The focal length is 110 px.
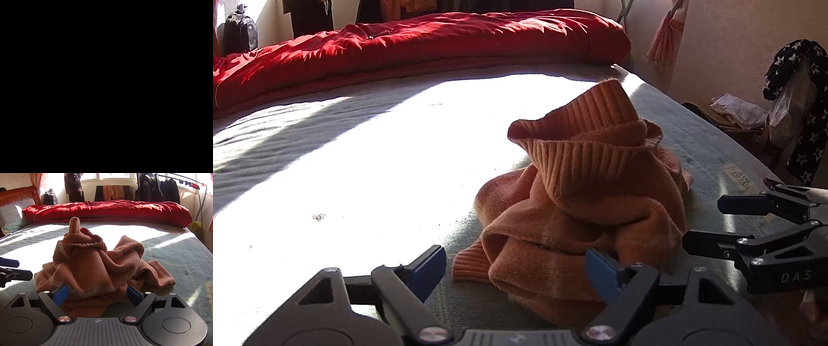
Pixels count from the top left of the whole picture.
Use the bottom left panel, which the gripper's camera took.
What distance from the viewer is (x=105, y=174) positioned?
78.21 inches

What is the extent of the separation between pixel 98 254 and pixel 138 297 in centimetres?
11.4

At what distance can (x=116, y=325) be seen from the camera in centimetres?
5.1

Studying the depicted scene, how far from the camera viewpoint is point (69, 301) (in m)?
0.177

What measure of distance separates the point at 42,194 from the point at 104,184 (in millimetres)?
1334

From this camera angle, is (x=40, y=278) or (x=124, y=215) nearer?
(x=40, y=278)

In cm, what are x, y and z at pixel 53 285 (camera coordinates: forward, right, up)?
(15.6, -8.1, -4.1)

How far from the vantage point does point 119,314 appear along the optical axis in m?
0.218

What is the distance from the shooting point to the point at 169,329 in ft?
0.140

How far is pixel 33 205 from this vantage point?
110.3cm

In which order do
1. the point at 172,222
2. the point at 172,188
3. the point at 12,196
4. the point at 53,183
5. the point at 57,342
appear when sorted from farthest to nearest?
1. the point at 53,183
2. the point at 172,188
3. the point at 12,196
4. the point at 172,222
5. the point at 57,342

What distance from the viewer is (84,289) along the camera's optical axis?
16.8 centimetres

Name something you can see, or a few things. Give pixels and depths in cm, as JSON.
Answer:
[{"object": "dark printed hoodie", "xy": [74, 182], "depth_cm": 141.0}, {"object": "rumpled red quilt", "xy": [106, 211], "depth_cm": 84.8}, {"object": "grey checked pillow", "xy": [12, 215], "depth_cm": 87.7}]

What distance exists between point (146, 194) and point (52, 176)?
1.880 metres

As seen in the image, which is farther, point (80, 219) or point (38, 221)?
point (38, 221)

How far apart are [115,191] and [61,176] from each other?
146.1 cm

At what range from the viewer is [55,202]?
1.738 metres

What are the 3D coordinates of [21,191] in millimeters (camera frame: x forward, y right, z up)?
(1027, -1176, 983)
